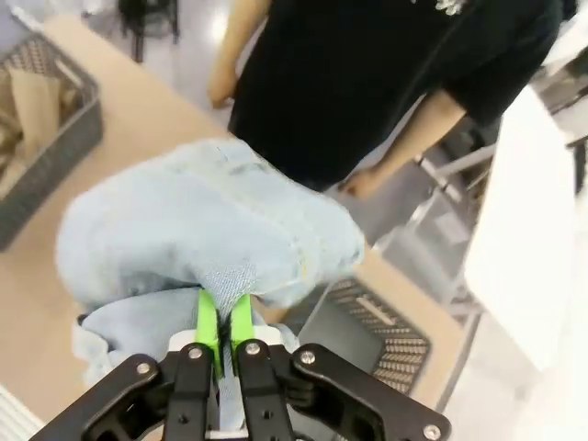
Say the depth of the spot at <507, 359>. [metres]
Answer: ~1.450 metres
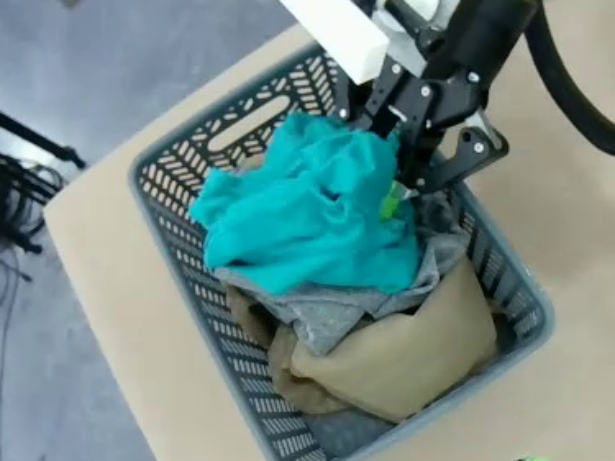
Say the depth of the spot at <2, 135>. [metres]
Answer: ~1.866 metres
